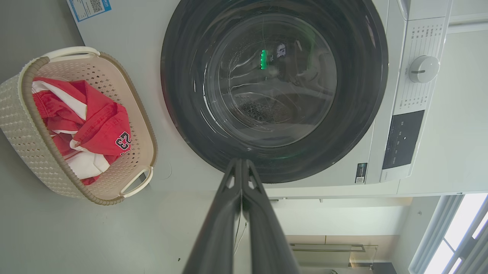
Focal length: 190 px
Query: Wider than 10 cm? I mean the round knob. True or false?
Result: False.
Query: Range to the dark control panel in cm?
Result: 44.8 cm.
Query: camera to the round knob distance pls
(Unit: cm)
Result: 36.6 cm.
